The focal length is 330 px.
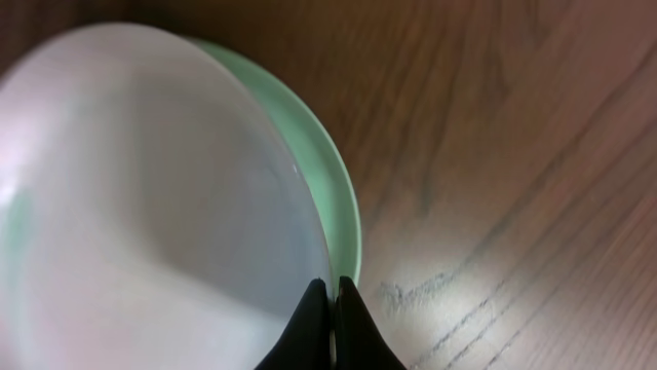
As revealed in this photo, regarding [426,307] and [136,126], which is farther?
[426,307]

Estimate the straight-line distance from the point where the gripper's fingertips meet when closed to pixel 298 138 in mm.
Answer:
94

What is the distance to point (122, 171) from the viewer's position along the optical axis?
5.88 inches

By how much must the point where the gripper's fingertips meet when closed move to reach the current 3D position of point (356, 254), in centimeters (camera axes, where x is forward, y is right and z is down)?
(8.0, 1.7, 0.2)

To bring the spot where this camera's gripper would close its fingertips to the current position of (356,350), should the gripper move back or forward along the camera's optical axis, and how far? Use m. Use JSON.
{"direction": "back", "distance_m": 0.037}

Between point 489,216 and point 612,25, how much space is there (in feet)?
0.385

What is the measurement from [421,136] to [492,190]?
4.9 cm

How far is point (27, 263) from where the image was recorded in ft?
0.507

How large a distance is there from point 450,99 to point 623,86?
93 millimetres

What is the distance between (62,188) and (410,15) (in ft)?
0.615

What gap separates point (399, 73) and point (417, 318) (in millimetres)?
132

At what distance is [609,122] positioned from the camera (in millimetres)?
176

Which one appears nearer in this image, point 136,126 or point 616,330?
point 136,126

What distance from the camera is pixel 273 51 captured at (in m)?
0.168

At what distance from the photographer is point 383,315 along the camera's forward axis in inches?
7.17

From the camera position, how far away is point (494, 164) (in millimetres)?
176

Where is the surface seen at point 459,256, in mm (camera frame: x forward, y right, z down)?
(180, 73, 39)

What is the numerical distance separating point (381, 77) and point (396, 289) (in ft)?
0.369

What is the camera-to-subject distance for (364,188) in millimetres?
175

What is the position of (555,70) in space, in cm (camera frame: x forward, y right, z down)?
(17.3, 12.1, -5.9)

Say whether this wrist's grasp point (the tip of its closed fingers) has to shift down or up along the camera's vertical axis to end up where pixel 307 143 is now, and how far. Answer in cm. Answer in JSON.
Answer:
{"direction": "up", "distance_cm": 5.5}

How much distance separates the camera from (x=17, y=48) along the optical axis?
0.166 metres

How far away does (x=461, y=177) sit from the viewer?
176 millimetres

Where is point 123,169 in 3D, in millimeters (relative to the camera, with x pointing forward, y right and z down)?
(149, -91, -7)
